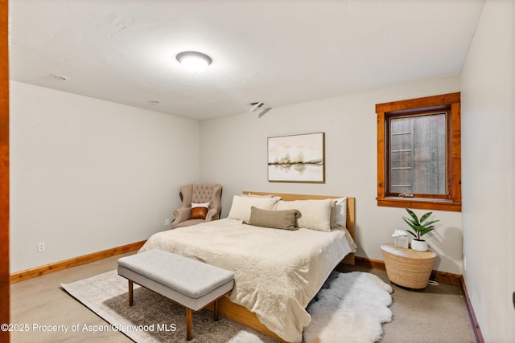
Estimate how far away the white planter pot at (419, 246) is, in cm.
291.2
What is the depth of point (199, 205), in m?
4.770
